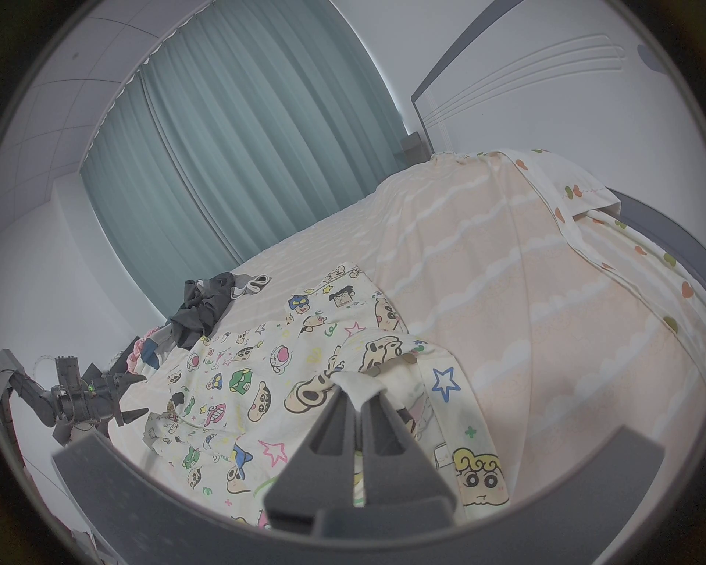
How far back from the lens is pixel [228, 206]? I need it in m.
1.346 m

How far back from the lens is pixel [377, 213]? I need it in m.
0.575 m

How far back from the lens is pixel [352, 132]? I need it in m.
1.197 m

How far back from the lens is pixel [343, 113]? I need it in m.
1.116 m

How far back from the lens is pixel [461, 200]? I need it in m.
0.238 m

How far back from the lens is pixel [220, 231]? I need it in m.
1.434 m

